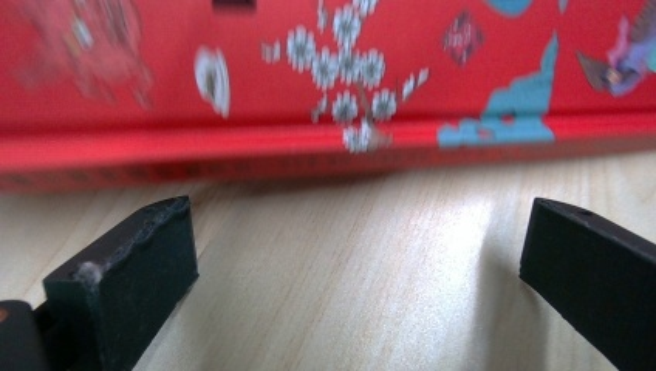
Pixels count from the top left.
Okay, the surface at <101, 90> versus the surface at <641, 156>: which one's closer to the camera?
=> the surface at <101, 90>
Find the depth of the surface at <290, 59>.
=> 9 cm
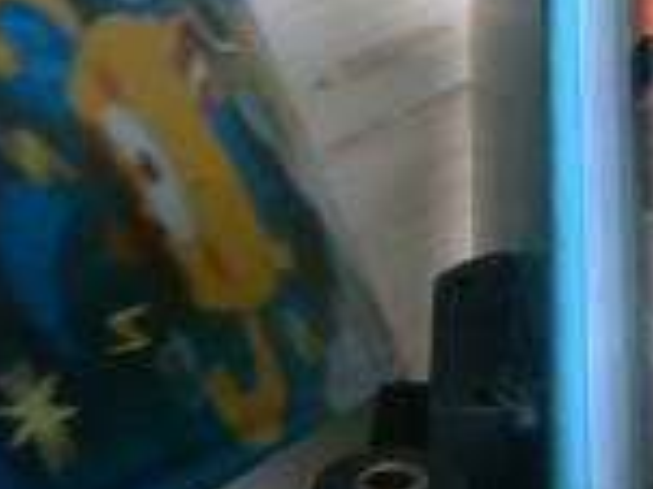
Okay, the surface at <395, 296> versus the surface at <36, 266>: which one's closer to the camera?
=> the surface at <36, 266>
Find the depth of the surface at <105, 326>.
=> 17 cm
